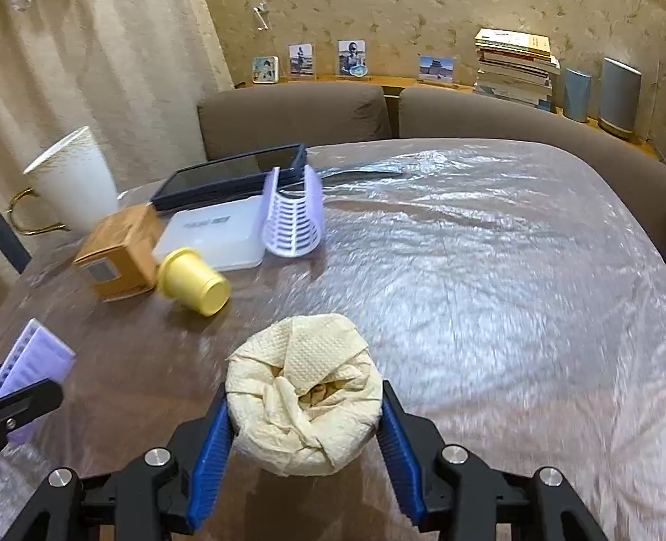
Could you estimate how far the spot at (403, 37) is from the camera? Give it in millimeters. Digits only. 1008
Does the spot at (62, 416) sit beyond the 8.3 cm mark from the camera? Yes.
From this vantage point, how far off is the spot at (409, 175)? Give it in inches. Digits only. 11.1
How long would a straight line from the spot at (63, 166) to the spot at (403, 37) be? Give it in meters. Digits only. 1.189
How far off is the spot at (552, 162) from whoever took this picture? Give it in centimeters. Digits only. 28.2
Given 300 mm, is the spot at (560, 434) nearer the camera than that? Yes.
